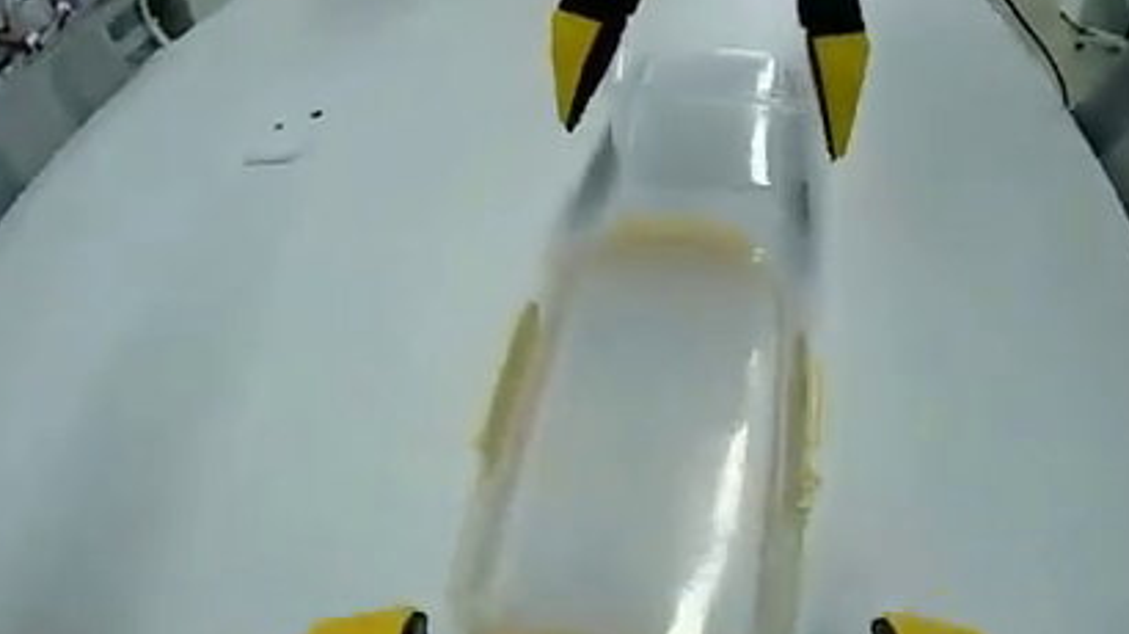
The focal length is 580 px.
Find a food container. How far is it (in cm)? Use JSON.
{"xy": [626, 585], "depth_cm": 17.9}
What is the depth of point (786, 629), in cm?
16.9
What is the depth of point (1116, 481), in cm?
18.8
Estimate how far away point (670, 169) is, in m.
0.298
